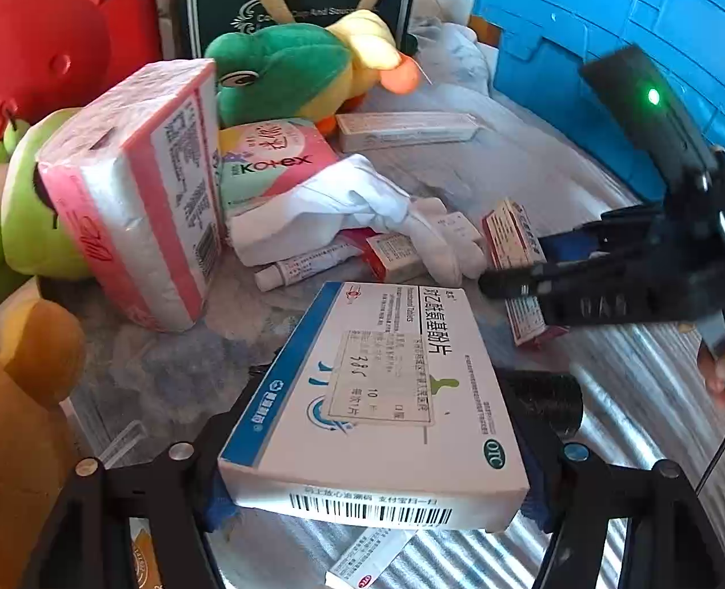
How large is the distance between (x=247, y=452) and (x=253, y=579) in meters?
0.097

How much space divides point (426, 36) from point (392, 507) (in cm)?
69.1

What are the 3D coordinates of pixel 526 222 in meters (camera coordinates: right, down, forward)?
(0.102, -0.045, 0.200)

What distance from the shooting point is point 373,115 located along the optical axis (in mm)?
278

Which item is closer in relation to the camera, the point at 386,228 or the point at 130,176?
the point at 130,176

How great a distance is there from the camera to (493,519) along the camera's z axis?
0.065m

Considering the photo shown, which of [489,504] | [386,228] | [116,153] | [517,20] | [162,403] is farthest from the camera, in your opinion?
[517,20]

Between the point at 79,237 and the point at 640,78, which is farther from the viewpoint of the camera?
the point at 79,237

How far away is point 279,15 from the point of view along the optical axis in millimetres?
252

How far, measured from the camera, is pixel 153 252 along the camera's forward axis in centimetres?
12.4

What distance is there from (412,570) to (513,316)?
146 mm

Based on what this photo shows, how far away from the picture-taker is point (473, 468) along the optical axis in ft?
0.227

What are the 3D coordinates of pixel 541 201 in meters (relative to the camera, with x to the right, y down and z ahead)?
(0.153, -0.080, 0.267)

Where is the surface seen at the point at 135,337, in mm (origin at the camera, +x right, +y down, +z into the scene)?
(-128, 24, 166)

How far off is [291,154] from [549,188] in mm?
233

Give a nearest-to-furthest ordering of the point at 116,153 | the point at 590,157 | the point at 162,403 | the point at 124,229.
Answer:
the point at 116,153 → the point at 124,229 → the point at 162,403 → the point at 590,157

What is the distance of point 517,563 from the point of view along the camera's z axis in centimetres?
11.9

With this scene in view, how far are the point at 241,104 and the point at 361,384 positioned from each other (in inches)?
7.98

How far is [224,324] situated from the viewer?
17.7 cm

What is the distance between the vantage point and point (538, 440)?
76 millimetres

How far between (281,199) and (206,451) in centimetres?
12.6

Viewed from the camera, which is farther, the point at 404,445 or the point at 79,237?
the point at 79,237

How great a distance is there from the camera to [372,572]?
100mm
